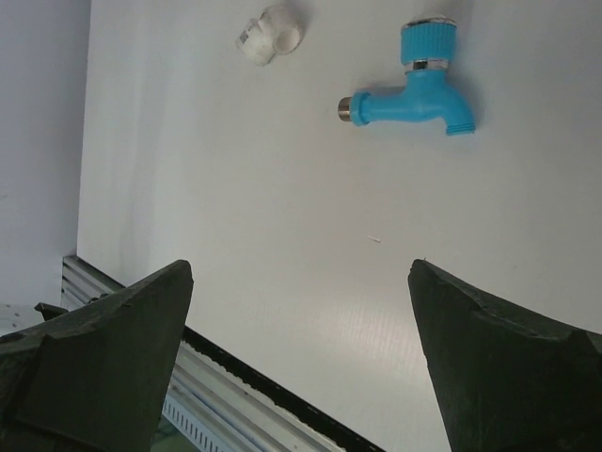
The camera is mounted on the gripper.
If the robot grabbed the white fitting @ (268, 37) when it meant to grab the faucet @ (427, 99), did it err to the left or right? Format: JSON
Answer:
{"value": "left"}
To wedge a folded napkin into the gap between the white fitting @ (268, 37) and the faucet @ (427, 99), which side of the white fitting @ (268, 37) should it go against, from the camera's view: left or right? Format: JSON
Answer:
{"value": "right"}
